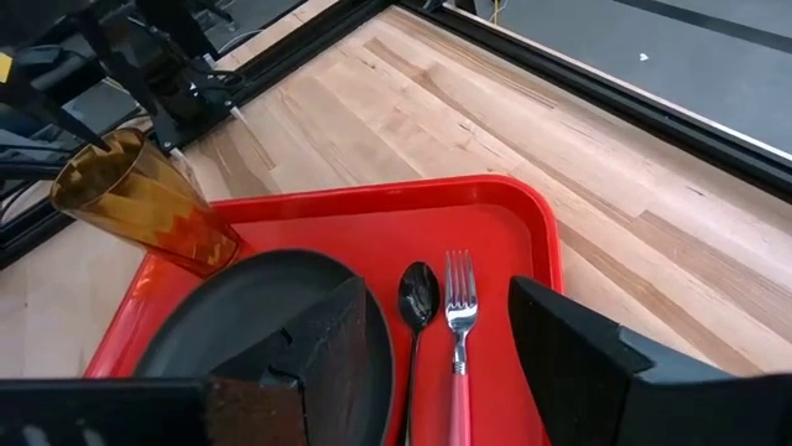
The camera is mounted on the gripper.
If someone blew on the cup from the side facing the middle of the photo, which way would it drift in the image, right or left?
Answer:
left
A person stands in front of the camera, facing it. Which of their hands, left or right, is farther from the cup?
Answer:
left
